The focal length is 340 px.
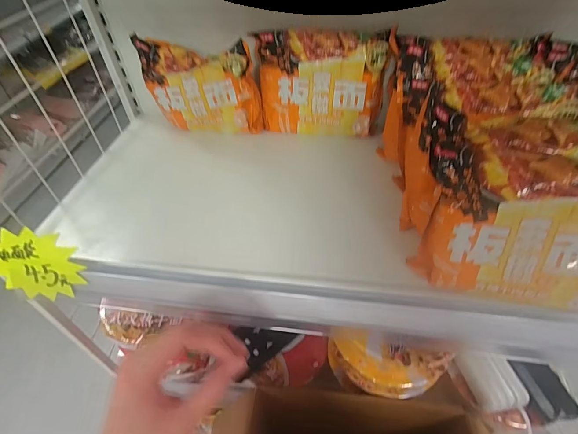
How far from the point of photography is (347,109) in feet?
1.520

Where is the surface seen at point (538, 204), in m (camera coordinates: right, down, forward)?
(0.186, -0.009, 0.256)

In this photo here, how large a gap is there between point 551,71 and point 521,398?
424mm

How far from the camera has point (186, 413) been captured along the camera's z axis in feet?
0.762

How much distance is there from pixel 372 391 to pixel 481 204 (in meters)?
0.323

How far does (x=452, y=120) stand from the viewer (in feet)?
1.011

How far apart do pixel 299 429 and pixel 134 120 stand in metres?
0.657

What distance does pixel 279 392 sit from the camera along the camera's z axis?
0.502 metres

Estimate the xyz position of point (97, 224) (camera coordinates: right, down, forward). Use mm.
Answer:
(-231, 9, 413)

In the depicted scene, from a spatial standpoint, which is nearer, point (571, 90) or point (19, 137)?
point (571, 90)

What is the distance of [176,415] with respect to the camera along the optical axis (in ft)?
0.750

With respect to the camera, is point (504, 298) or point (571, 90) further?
point (571, 90)

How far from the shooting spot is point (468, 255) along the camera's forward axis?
281 mm

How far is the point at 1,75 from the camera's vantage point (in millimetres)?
357

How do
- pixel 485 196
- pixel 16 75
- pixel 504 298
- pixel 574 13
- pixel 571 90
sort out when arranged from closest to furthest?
1. pixel 485 196
2. pixel 504 298
3. pixel 571 90
4. pixel 16 75
5. pixel 574 13

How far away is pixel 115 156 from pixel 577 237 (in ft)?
1.742

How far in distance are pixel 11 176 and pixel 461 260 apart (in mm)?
466

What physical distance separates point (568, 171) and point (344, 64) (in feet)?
0.901

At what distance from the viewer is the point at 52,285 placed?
356 mm

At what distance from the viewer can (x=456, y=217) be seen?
0.271 meters

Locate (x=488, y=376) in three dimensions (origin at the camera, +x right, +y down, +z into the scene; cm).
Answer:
(29.1, 23.4, 50.0)

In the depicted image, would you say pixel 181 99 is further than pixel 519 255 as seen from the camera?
Yes

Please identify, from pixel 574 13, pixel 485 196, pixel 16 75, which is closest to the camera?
pixel 485 196
